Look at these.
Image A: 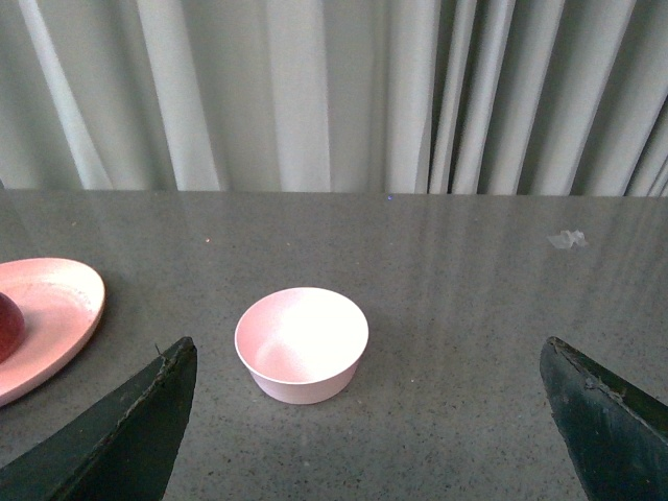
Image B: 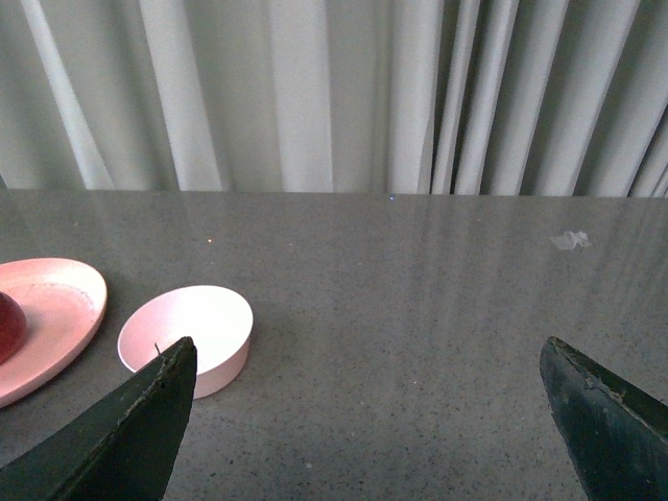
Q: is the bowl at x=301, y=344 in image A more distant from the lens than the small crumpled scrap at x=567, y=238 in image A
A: No.
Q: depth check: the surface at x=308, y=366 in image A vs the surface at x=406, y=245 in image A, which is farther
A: surface at x=406, y=245 in image A
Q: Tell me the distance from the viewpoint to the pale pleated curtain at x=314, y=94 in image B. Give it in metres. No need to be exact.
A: 0.63
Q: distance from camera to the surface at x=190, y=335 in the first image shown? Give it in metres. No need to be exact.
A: 0.44
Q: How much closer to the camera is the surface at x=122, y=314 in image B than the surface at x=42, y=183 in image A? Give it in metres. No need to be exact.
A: 0.33
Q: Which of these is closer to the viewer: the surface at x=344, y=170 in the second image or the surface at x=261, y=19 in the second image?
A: surface at x=261, y=19 in the second image
